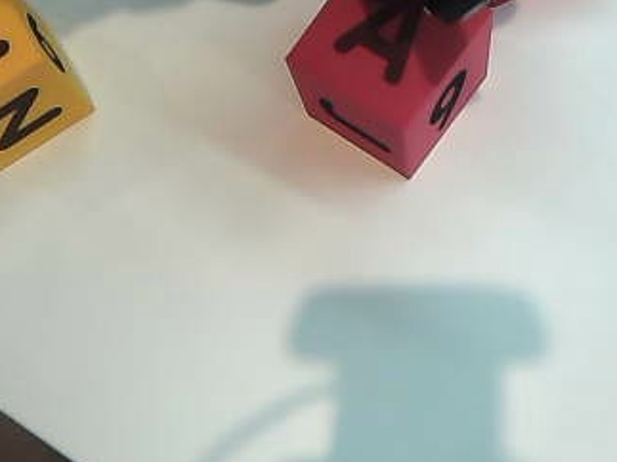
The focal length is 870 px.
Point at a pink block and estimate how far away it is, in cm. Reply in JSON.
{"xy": [384, 73], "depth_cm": 28.9}
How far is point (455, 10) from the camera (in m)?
0.237
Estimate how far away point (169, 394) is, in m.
0.333
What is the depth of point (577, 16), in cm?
33.3
